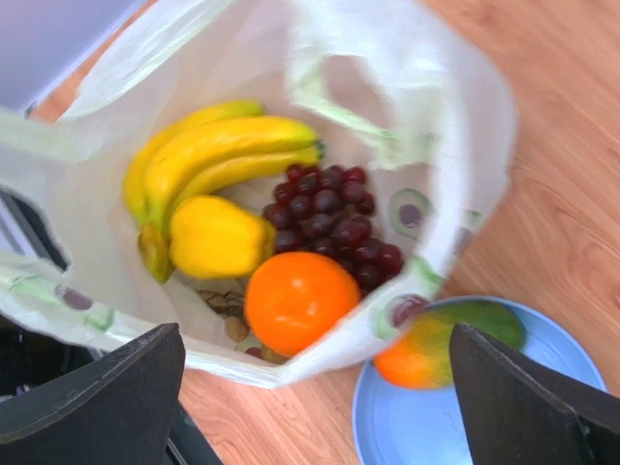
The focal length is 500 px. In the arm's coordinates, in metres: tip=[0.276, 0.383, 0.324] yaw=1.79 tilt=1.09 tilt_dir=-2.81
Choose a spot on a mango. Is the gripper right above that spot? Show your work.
Mango: at (414, 359)
Where the gripper would land: (367, 355)
Gap right in the image: about 0.024 m
Gap up in the image: about 0.001 m
Image right, in the arm's axes = (cos(yaw), sin(yaw)) = (cos(1.79), sin(1.79)) = (-0.217, 0.976)
Image up, in the arm's axes = (-sin(yaw), cos(yaw)) = (-0.976, -0.217)
Move = gap right * image right + gap up * image up = 0.024 * (-0.217, 0.976) + 0.001 * (-0.976, -0.217) = (-0.006, 0.023) m
Goal = tip + move = (0.276, 0.383) + (-0.006, 0.023) = (0.270, 0.406) m
Distance to move = sqrt((-0.006)^2 + 0.023^2) = 0.024 m
Lined up (within 0.02 m)? 0.024 >= 0.02, so no
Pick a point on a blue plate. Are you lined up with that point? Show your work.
Blue plate: at (411, 445)
Where the gripper would land: (367, 355)
Gap right in the image: about 0.016 m
Gap up in the image: about -0.069 m
Image right, in the arm's axes = (cos(yaw), sin(yaw)) = (cos(1.79), sin(1.79)) = (-0.217, 0.976)
Image up, in the arm's axes = (-sin(yaw), cos(yaw)) = (-0.976, -0.217)
Move = gap right * image right + gap up * image up = 0.016 * (-0.217, 0.976) + (-0.069) * (-0.976, -0.217) = (0.064, 0.031) m
Goal = tip + move = (0.276, 0.383) + (0.064, 0.031) = (0.340, 0.414) m
Distance to move = sqrt(0.064^2 + 0.031^2) = 0.071 m
Lined up (within 0.02 m)? 0.071 >= 0.02, so no
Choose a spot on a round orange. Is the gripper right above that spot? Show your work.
Round orange: at (301, 296)
Where the gripper would land: (367, 355)
Gap right in the image: about -0.051 m
Gap up in the image: about 0.043 m
Image right, in the arm's axes = (cos(yaw), sin(yaw)) = (cos(1.79), sin(1.79)) = (-0.217, 0.976)
Image up, in the arm's axes = (-sin(yaw), cos(yaw)) = (-0.976, -0.217)
Move = gap right * image right + gap up * image up = -0.051 * (-0.217, 0.976) + 0.043 * (-0.976, -0.217) = (-0.031, -0.059) m
Goal = tip + move = (0.276, 0.383) + (-0.031, -0.059) = (0.245, 0.324) m
Distance to move = sqrt((-0.031)^2 + (-0.059)^2) = 0.067 m
Lined up (within 0.02 m)? 0.067 >= 0.02, so no
